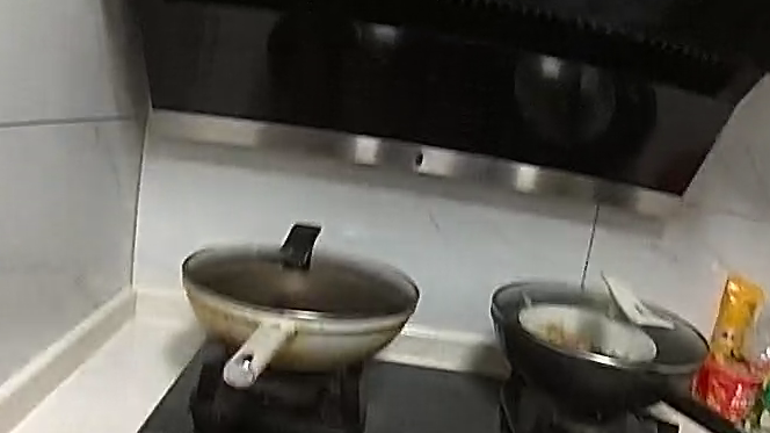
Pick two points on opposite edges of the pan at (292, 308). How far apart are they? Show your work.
Actual span ≈ 17.8 cm
Edge pixels: (287, 236), (322, 371)
Span in the image = √((322 - 287)² + (371 - 236)²) = 139 px
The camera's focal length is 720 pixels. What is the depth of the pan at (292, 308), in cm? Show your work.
Depth = focal length × actual span / span in the image = 720 × 17.8 / 139 = 92.2 cm
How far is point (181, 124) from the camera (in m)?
1.084
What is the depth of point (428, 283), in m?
1.229
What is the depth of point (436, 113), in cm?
104.8
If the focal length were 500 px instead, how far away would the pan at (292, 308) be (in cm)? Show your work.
Depth = focal length × actual span / span in the image = 500 × 17.8 / 139 = 64.0 cm
